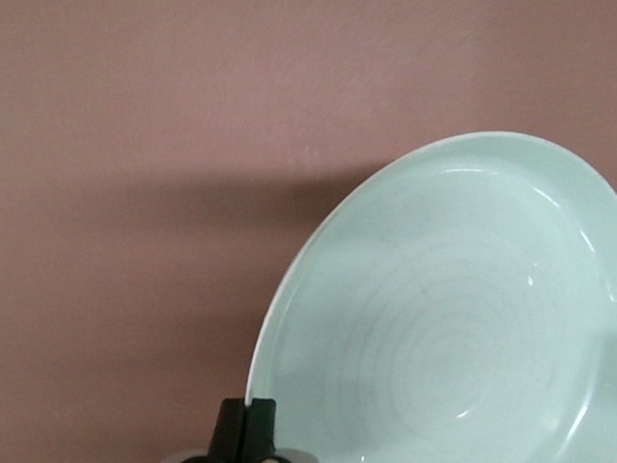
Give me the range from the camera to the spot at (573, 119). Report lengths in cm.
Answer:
About 28.0 centimetres from the camera.
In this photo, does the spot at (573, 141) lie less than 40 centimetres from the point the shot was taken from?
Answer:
Yes
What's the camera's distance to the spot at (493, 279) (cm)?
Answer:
Roughly 18.8 centimetres.
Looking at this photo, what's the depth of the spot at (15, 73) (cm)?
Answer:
27.1 centimetres.
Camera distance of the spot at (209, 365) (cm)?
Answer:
About 30.6 centimetres.
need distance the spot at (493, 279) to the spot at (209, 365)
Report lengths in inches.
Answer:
Around 7.3 inches.
